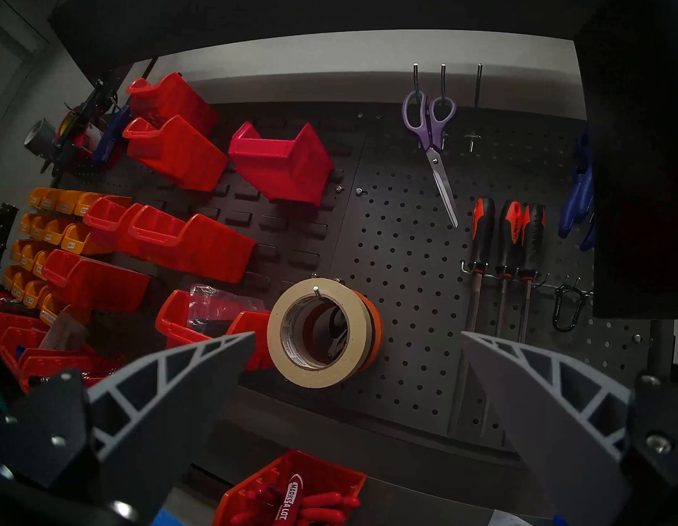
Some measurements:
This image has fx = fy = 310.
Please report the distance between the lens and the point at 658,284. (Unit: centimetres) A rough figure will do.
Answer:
About 18cm.
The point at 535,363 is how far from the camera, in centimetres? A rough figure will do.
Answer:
About 8cm.
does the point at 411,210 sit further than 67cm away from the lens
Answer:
No.
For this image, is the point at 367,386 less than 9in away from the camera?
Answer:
No.
